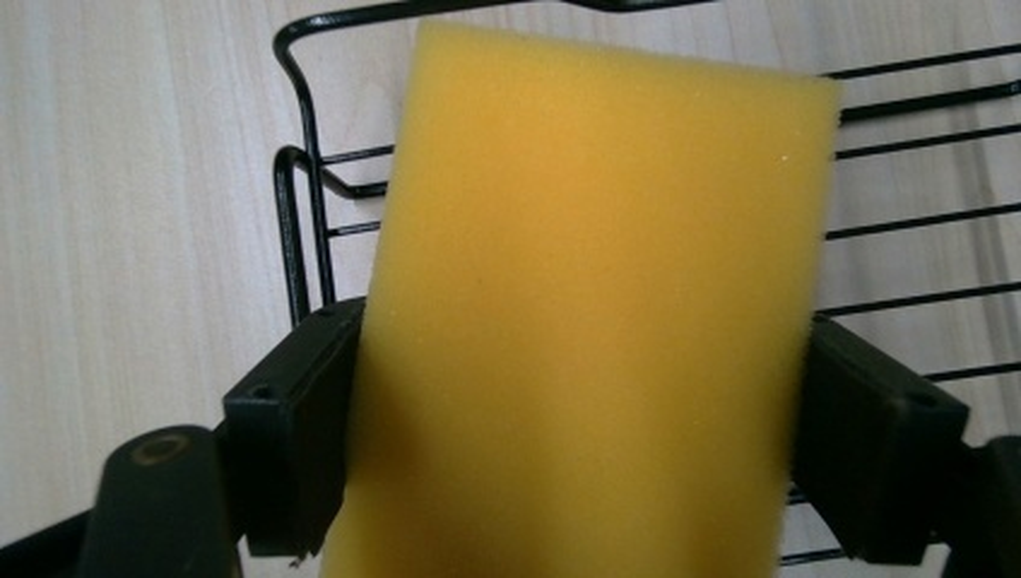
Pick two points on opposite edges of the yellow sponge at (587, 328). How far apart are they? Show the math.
Real size ≈ 6.6 cm
Opposite edges: (368, 297), (799, 359)
Apparent size = √((799 - 368)² + (359 - 297)²) = 435 px
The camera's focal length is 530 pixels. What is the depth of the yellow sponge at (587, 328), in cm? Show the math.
Depth = focal length × real size / apparent size = 530 × 6.6 / 435 = 8.0 cm
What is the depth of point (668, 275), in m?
0.075
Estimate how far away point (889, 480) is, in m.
0.065
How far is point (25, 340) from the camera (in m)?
0.160
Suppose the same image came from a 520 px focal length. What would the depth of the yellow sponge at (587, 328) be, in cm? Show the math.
Depth = focal length × real size / apparent size = 520 × 6.6 / 435 = 7.9 cm
